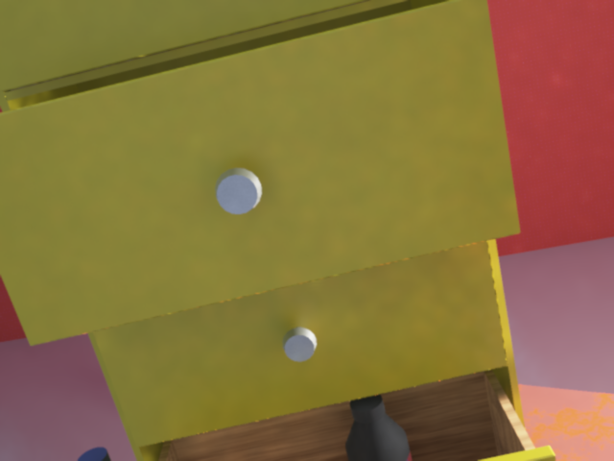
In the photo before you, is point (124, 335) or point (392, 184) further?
point (124, 335)

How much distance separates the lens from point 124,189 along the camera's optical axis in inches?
16.59

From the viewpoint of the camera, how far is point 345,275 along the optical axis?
0.553m

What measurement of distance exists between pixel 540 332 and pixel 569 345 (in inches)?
4.89

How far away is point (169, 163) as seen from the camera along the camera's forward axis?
417 mm

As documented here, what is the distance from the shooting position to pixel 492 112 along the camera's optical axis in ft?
1.351

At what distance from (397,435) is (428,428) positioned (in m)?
0.080

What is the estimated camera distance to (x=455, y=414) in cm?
67.2

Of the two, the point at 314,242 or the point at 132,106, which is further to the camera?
the point at 314,242

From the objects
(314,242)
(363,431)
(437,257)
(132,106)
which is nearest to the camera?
(132,106)

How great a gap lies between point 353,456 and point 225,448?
0.142 m

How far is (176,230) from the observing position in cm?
43.1

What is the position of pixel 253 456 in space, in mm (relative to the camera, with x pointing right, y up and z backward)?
(-54, -228, -682)

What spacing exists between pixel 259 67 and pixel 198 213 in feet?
0.324

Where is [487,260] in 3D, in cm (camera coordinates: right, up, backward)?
(14.8, -2.5, -55.2)

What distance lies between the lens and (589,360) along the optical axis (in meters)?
2.075

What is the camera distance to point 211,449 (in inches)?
26.71

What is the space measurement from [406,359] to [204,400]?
178 mm

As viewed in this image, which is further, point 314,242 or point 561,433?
point 561,433

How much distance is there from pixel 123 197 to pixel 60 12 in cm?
15.9

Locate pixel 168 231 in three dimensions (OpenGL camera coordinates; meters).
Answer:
(-0.088, -0.001, -0.431)

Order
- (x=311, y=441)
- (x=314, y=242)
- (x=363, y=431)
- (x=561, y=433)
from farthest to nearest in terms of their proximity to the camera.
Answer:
(x=561, y=433)
(x=311, y=441)
(x=363, y=431)
(x=314, y=242)

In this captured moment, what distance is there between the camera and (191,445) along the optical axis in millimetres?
676
